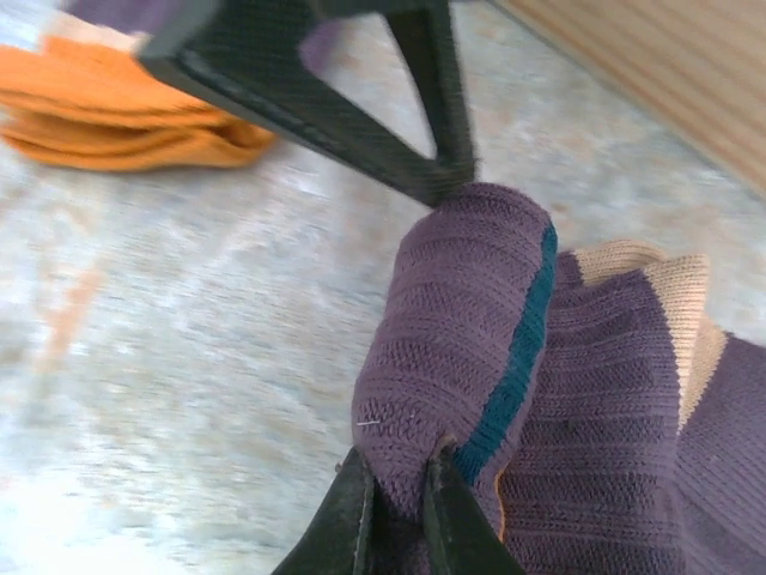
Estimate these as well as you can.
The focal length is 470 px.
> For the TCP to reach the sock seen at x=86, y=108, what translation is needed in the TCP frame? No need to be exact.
Left 3in; up 2in; forward 2in
